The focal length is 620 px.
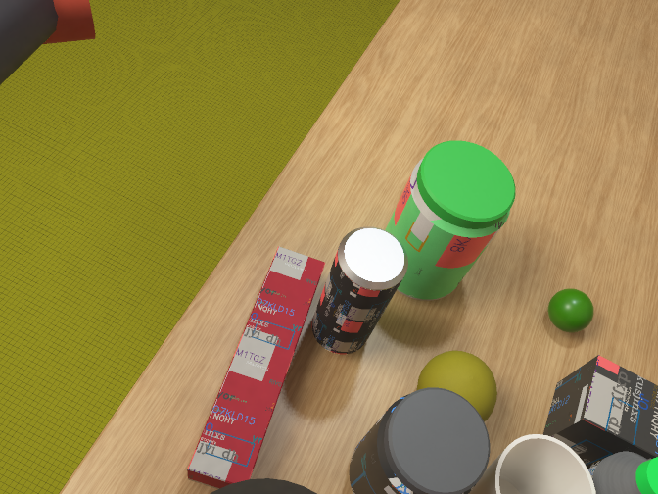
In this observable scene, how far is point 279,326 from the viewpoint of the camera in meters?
0.510

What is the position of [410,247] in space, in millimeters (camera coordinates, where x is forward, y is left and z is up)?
(527, -70, 0)

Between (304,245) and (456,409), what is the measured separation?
24.3cm

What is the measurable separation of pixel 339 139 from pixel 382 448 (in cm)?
36.7

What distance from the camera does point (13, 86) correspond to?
1.436 m

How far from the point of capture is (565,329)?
0.579 metres

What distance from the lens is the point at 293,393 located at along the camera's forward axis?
1.715ft

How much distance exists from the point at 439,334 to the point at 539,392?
106 millimetres

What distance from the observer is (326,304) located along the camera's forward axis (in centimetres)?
49.3

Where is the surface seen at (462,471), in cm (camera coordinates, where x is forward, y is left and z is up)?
(39.2, -8.6, -14.4)

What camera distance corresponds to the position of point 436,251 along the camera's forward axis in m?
0.510

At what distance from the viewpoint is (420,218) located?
1.624 feet

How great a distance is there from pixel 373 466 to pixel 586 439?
0.197 meters

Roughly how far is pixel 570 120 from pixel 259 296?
18.82 inches

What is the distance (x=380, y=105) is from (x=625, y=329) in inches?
14.24

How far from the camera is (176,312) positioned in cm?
122.7

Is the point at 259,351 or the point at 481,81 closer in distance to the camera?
the point at 259,351

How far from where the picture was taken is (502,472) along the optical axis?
1.643 feet

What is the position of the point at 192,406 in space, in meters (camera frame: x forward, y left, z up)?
(0.504, 0.109, -0.127)
